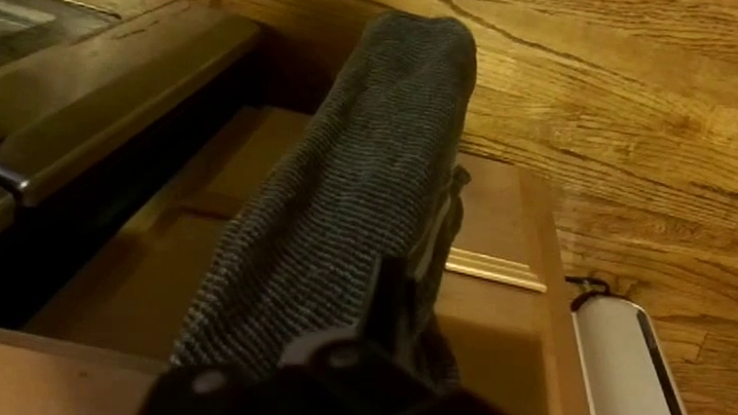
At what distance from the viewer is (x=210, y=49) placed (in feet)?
2.830

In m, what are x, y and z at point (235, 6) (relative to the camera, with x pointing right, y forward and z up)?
(-0.168, 1.021, 0.260)

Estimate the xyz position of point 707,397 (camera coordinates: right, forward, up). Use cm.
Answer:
(54.0, 113.7, -30.4)

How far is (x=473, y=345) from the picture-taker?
0.548 m

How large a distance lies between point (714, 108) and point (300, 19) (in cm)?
56.7

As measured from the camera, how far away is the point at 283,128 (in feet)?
2.876

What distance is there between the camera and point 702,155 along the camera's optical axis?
100.1 centimetres

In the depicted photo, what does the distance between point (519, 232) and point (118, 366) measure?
48.6cm

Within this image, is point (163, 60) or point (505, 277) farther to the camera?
point (163, 60)

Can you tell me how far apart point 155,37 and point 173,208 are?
0.754ft

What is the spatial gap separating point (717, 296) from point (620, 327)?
0.219 meters

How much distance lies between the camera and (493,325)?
1.901 feet

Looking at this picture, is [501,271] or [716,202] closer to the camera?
[501,271]

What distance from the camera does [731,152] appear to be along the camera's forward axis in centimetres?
99.4

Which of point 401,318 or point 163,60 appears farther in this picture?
point 163,60

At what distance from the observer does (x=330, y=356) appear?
117mm

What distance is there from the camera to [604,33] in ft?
3.159

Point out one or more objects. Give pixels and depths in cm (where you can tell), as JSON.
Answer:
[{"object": "white appliance", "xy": [628, 369], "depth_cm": 87.6}, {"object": "grey towel", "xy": [340, 205]}, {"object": "wooden floor", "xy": [690, 113], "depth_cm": 98.3}]
